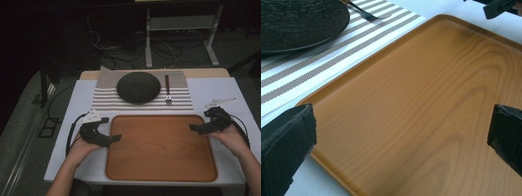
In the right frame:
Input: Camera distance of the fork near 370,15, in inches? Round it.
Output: about 14 inches
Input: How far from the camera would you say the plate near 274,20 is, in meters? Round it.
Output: about 0.27 meters
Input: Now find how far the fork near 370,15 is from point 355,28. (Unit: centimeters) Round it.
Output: about 6 centimeters
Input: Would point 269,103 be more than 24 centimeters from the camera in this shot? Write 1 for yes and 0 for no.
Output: 0
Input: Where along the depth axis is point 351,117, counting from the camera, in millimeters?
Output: about 183 millimeters
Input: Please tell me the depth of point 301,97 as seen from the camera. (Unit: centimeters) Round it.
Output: about 19 centimeters
